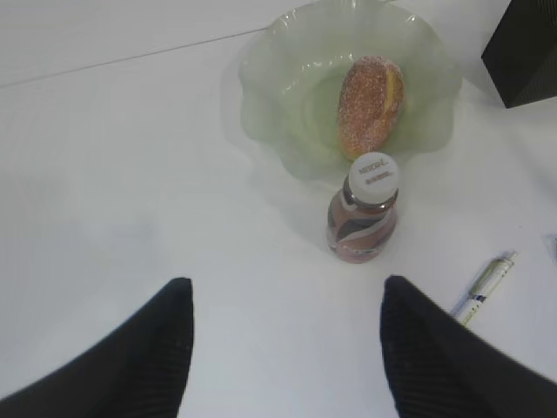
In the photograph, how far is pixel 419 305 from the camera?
0.099 meters

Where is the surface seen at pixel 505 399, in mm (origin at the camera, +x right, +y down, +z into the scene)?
(34, 31, 65)

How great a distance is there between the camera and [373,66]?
41.9 cm

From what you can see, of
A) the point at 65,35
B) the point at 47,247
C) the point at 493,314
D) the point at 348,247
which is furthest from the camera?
the point at 65,35

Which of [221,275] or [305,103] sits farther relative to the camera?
[305,103]

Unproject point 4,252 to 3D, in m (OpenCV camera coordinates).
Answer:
(-0.285, 0.060, 0.448)

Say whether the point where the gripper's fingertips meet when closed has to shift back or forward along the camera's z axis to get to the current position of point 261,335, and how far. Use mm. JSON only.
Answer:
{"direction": "forward", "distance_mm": 278}

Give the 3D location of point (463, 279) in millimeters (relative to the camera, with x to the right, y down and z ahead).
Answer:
(172, 79, 403)

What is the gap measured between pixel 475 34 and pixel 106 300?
1.622 ft

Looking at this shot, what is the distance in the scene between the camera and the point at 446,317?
0.095 metres

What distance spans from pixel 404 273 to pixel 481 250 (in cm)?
7.7

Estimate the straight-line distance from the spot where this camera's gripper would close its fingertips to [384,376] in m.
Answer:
0.303

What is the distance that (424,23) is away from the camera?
44.0 cm

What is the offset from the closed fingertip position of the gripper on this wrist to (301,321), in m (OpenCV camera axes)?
(0.019, 0.087, 0.280)

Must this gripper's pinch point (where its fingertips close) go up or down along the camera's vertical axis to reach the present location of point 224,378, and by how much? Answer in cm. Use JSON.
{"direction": "down", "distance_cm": 13.4}

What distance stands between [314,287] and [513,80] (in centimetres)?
28.9

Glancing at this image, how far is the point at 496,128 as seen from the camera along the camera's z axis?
1.489 feet

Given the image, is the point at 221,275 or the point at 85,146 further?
the point at 85,146

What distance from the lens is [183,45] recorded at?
0.523 m

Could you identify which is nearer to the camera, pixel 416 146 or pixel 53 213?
pixel 416 146

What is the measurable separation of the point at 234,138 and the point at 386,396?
29.4cm

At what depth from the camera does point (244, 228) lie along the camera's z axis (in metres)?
0.436

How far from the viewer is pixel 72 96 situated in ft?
1.670

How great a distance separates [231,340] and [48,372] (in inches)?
6.85

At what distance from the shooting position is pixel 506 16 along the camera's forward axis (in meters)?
0.420

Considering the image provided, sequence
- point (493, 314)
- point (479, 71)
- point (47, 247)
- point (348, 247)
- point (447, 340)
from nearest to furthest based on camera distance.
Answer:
point (447, 340) < point (348, 247) < point (493, 314) < point (47, 247) < point (479, 71)

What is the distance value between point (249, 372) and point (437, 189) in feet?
0.835
